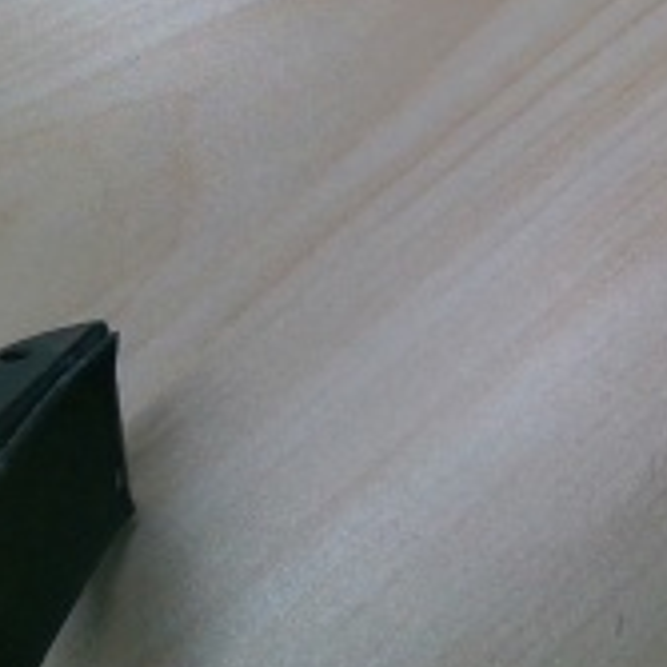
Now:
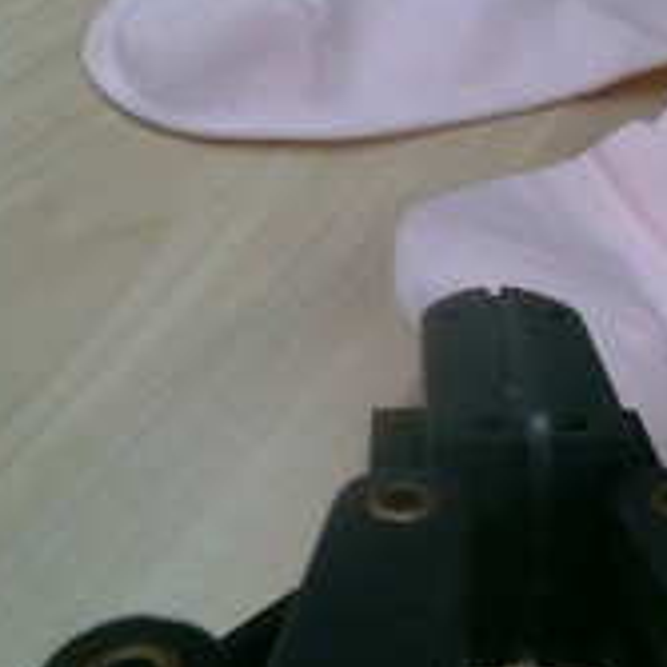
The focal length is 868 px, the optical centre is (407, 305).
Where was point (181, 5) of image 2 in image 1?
out of view
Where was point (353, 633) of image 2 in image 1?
on the gripper
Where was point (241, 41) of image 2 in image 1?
out of view
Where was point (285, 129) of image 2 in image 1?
out of view
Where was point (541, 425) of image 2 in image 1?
on the gripper
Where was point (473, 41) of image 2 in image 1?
out of view
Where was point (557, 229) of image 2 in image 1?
out of view
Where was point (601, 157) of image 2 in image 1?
out of view
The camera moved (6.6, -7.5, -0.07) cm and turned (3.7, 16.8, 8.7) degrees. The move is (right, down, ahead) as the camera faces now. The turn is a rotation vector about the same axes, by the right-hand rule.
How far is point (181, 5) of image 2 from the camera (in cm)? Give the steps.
Same point in image 1: out of view, so can't triangulate
Depth by eye ≈ 20.2 cm
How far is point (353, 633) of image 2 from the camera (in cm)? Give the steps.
Same point in image 1: it moves with the camera, so can't triangulate
Depth by eye ≈ 5.8 cm
